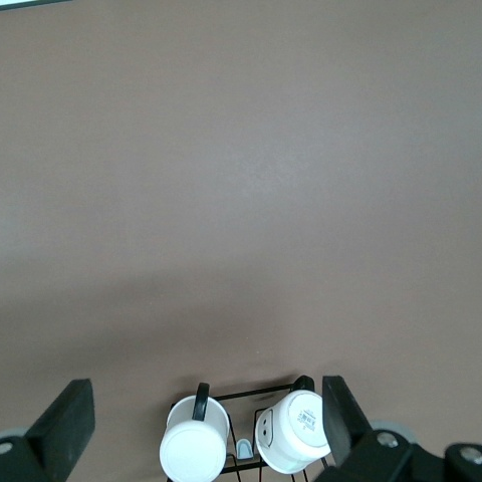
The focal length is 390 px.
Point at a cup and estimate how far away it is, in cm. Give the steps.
Location: (195, 439)
Endpoints: (166, 429), (227, 437)
Apparent size = sqrt((227 - 166)^2 + (437 - 429)^2) = 62 px
True size ≈ 8.6 cm
Distance from the camera = focal length * true size / apparent size = 390 * 8.6 / 62 = 54.1 cm
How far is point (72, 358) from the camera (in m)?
0.636
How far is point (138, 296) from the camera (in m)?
0.630
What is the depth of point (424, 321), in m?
0.645
